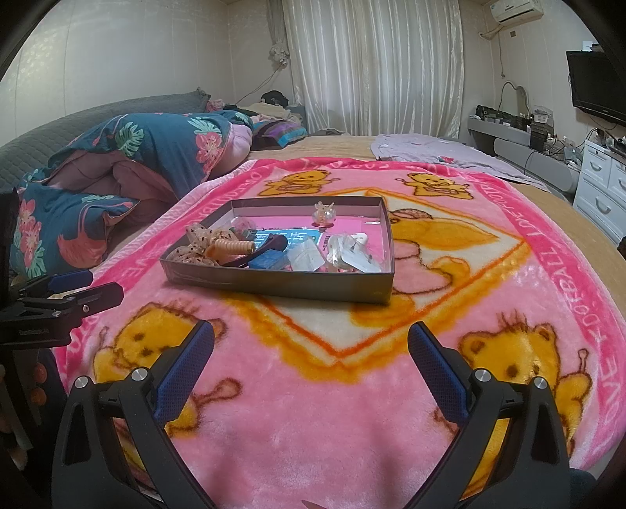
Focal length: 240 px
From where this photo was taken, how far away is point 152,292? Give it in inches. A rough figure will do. From the viewpoint of this photo, point 152,292 is 11 inches away.
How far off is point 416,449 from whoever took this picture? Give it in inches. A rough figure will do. The camera depth at point 416,449 is 5 inches.
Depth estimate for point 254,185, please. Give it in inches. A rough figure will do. The camera depth at point 254,185 is 26 inches.
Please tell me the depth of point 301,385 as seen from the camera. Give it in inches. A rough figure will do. Point 301,385 has a depth from the camera of 7 inches.
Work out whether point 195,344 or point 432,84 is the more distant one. Given point 195,344 and point 432,84, the farther one from the lens is point 432,84.
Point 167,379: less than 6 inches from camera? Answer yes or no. yes
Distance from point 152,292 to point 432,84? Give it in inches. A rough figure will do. The straight-line distance between point 432,84 and point 152,292 is 121 inches.
